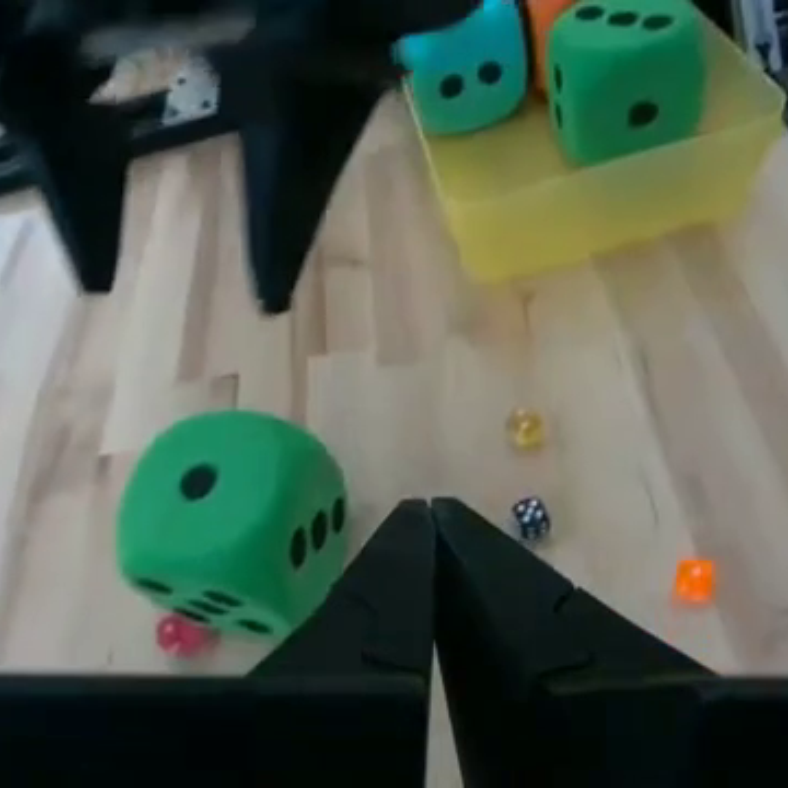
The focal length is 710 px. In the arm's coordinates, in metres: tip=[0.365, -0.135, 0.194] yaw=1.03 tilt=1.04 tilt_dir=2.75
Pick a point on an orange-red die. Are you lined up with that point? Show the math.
Orange-red die: pixel (694, 583)
Going straight down, the gripper lands at: (528, 781)
Error right in the image ~ 0.077 m
Error up in the image ~ 0.067 m
Image right, in the arm's axes = (cos(yaw), sin(yaw)) = (cos(1.03), sin(1.03)) = (0.515, 0.857)
Image up, in the arm's axes = (-sin(yaw), cos(yaw)) = (-0.857, 0.515)
Move = error right * image right + error up * image up = 0.077 * (0.515, 0.857) + 0.067 * (-0.857, 0.515) = (-0.018, 0.100) m
Goal = tip + move = (0.365, -0.135) + (-0.018, 0.100) = (0.347, -0.035) m
Length of the move = sqrt((-0.018)**2 + 0.100**2) = 0.102 m
Lined up (within 0.02 m)? 0.102 >= 0.02, so no
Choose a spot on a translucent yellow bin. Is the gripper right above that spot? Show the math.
Translucent yellow bin: pixel (539, 215)
Going straight down, the gripper lands at: (528, 781)
Error right in the image ~ 0.046 m
Error up in the image ~ 0.273 m
Image right, in the arm's axes = (cos(yaw), sin(yaw)) = (cos(1.03), sin(1.03)) = (0.515, 0.857)
Image up, in the arm's axes = (-sin(yaw), cos(yaw)) = (-0.857, 0.515)
Move = error right * image right + error up * image up = 0.046 * (0.515, 0.857) + 0.273 * (-0.857, 0.515) = (-0.210, 0.180) m
Goal = tip + move = (0.365, -0.135) + (-0.210, 0.180) = (0.155, 0.045) m
Length of the move = sqrt((-0.210)**2 + 0.180**2) = 0.277 m
Lined up (within 0.02 m)? 0.277 >= 0.02, so no
